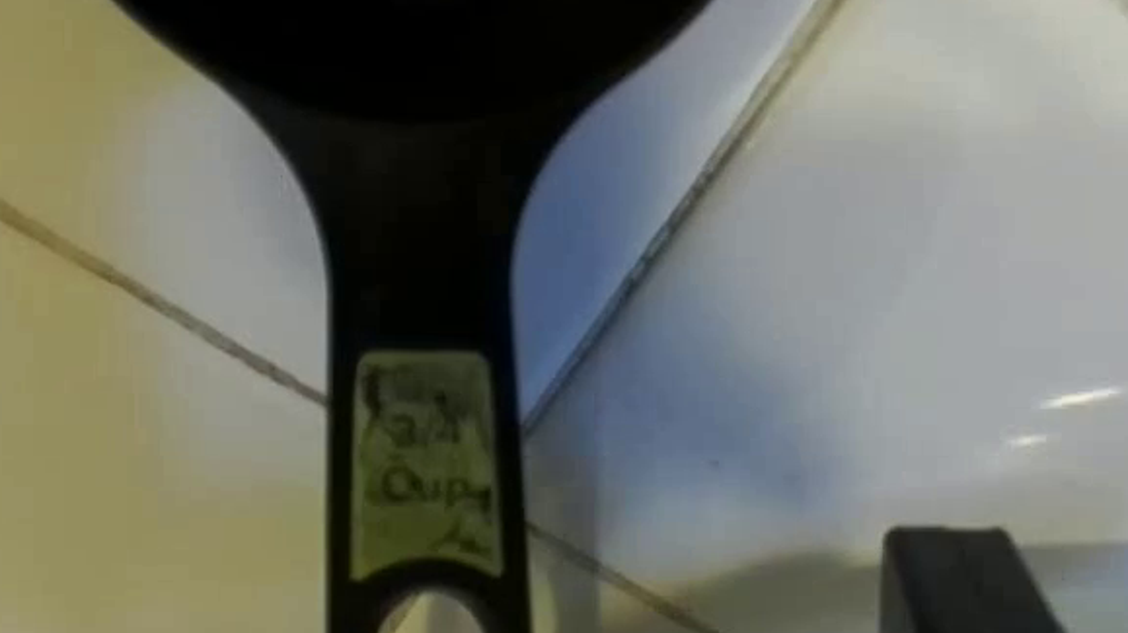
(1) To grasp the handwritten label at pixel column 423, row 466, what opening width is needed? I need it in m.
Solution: 0.015m
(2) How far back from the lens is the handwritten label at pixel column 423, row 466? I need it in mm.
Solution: 152mm
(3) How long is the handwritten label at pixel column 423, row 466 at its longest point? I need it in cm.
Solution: 2.3cm
